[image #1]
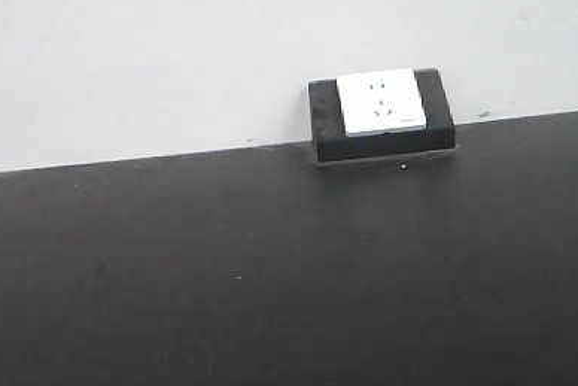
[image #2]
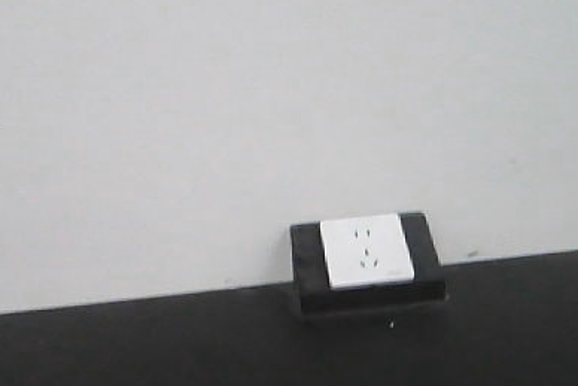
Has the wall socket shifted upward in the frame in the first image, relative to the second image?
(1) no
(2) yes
(2) yes

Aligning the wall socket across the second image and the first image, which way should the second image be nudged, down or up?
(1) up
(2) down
(1) up

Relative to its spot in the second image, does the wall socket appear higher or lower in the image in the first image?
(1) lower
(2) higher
(2) higher

